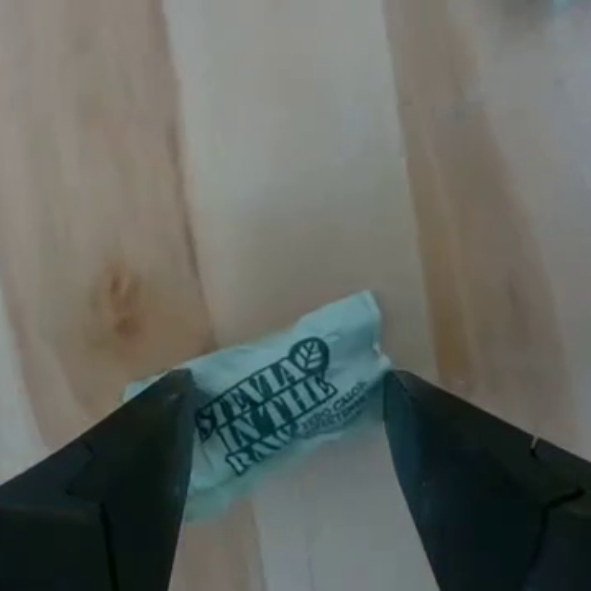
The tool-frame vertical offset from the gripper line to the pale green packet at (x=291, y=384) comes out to 0.003 m up.
